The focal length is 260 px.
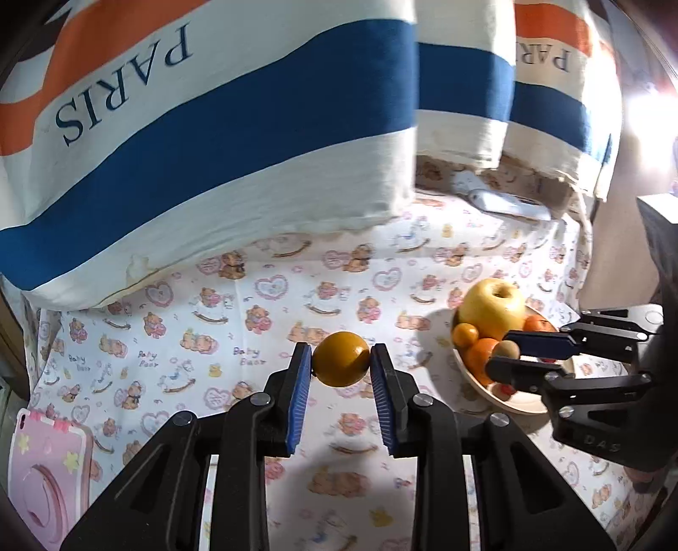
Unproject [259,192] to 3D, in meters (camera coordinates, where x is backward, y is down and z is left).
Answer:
(-0.152, -0.057, 0.049)

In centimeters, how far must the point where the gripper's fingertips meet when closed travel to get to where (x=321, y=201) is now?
8.0

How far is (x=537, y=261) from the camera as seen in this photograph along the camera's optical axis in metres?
0.350

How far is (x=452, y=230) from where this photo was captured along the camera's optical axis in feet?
0.904

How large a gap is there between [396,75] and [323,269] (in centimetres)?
20.3

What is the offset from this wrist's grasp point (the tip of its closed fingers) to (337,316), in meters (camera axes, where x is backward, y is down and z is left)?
(-0.177, 0.006, -0.001)

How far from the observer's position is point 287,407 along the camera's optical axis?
75 mm

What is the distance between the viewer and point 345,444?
194 millimetres

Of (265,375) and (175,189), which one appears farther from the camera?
(265,375)

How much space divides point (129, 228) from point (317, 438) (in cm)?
23.1

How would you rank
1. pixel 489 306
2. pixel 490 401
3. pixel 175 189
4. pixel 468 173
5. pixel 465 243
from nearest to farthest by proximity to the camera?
pixel 175 189 → pixel 490 401 → pixel 489 306 → pixel 465 243 → pixel 468 173

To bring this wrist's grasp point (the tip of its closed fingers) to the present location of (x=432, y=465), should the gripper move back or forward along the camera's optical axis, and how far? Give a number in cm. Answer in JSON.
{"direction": "back", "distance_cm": 8.0}

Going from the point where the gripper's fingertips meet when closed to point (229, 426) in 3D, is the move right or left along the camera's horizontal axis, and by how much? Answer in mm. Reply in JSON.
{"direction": "left", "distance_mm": 32}

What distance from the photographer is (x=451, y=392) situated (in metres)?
0.237

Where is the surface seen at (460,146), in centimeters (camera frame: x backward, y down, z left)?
(-17.8, -11.3, -10.2)

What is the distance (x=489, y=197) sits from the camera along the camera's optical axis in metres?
0.270

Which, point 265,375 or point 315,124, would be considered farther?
point 265,375

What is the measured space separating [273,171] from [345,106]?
5.9cm

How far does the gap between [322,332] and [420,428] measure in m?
0.235

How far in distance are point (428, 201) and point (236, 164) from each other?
0.210 m

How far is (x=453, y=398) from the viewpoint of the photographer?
0.232 m

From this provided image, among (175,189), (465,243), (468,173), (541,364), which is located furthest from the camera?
(468,173)

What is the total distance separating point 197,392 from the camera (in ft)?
0.724

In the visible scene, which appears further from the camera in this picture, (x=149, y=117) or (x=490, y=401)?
(x=490, y=401)

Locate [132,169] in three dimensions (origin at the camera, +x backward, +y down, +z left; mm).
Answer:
(-127, -80, 144)

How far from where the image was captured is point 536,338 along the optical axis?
0.444ft

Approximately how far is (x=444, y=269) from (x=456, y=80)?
0.744ft
